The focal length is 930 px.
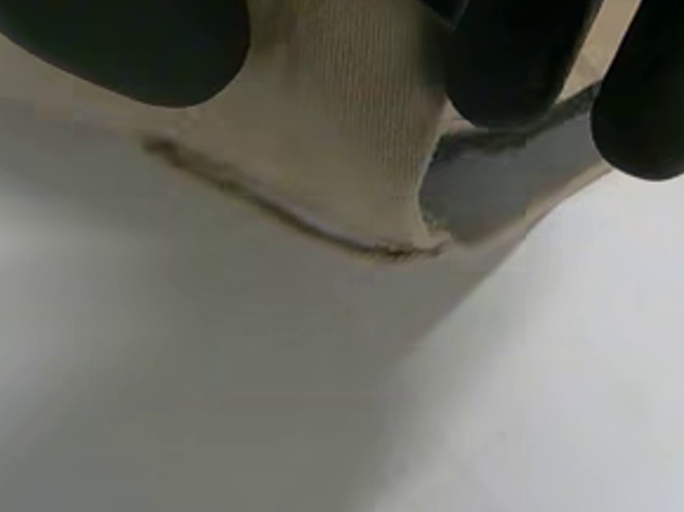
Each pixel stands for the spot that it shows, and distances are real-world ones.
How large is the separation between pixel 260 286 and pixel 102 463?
59 millimetres

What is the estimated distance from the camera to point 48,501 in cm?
17.6

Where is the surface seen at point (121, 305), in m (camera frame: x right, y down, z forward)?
(-0.048, 0.010, 0.205)

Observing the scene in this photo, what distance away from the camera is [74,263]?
0.675 feet

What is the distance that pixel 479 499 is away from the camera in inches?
8.71

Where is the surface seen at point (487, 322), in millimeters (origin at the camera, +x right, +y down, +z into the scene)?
(40, 17, 256)

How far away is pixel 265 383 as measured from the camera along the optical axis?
0.212 m

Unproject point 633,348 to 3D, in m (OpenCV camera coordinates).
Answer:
(0.087, 0.027, 0.279)

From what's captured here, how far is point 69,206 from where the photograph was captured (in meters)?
0.213

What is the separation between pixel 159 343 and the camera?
20.4 centimetres

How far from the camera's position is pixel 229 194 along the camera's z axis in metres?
0.238

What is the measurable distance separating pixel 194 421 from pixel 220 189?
0.211 ft

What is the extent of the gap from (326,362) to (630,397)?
9.5 centimetres

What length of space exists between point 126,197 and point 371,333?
0.068 meters

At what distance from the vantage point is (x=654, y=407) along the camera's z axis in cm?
26.7

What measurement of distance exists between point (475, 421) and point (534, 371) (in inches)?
1.12

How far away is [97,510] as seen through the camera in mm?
179
